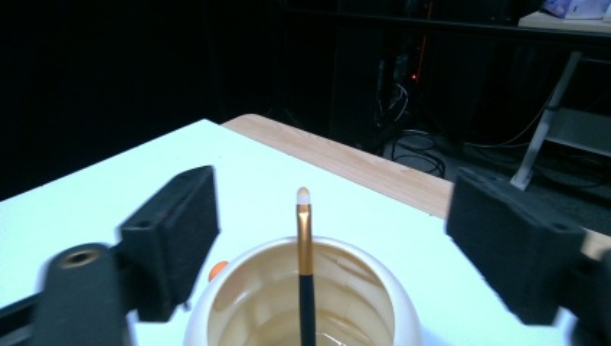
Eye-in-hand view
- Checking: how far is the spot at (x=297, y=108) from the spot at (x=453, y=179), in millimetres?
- ~832 millimetres
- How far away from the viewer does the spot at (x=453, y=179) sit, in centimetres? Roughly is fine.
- ~151 centimetres
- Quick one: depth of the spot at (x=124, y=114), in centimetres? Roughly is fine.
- ~101 centimetres
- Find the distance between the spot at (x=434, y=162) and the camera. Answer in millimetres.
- ~1644 millimetres
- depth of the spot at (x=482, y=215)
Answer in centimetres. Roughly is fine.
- ~8 centimetres
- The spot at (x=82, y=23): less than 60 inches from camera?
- yes
